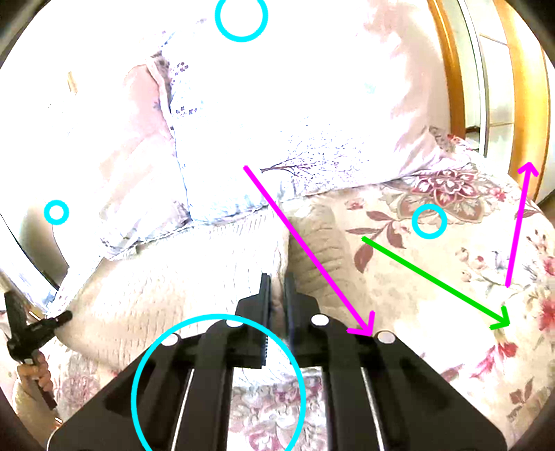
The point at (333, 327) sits 7 cm from the camera.
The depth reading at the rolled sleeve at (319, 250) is 19 cm.
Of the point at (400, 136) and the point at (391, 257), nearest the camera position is the point at (391, 257).
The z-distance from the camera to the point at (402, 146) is 23 cm.
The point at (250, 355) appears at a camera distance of 7 cm.
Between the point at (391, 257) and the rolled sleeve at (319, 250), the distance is 8 cm.
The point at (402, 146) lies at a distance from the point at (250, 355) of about 28 cm.
